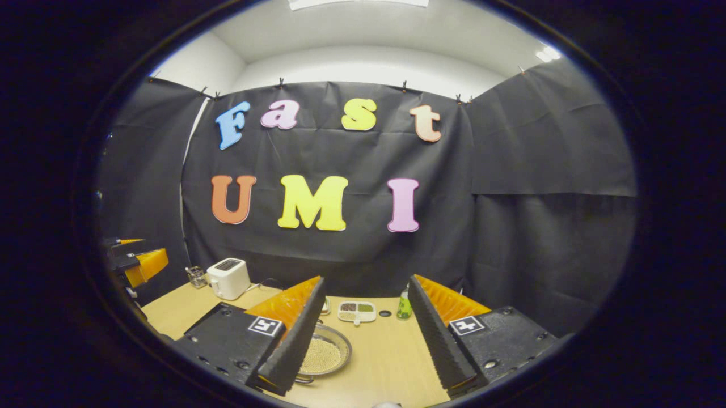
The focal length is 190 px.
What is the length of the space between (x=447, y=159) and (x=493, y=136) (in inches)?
12.83

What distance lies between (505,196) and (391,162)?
63.9 centimetres

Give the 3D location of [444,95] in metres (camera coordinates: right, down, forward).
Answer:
(0.573, -0.909, 0.971)

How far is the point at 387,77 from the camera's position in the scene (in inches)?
38.64

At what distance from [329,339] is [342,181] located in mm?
830

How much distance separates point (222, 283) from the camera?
0.525m

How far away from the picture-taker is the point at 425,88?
97.3 centimetres

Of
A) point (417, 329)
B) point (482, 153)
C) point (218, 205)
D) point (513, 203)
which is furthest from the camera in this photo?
point (482, 153)

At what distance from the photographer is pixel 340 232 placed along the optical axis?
0.929 m

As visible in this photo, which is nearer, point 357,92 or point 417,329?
point 417,329

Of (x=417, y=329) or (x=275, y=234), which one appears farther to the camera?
(x=275, y=234)

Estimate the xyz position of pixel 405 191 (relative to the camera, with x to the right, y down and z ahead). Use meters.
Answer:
(0.214, -0.101, 0.937)

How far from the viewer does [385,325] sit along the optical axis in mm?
569

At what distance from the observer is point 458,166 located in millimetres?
940

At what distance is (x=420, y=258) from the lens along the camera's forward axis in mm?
947

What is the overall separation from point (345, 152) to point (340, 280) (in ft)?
2.601

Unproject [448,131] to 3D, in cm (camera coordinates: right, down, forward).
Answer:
(50.9, -53.0, 93.5)

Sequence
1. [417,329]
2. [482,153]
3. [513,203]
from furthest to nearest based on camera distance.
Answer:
[482,153] → [513,203] → [417,329]

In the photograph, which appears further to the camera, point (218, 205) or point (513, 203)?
point (218, 205)

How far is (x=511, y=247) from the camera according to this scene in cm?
62.8

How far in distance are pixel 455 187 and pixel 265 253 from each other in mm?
1111

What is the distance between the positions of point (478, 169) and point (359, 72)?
1.108 metres

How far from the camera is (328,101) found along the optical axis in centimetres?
93.0
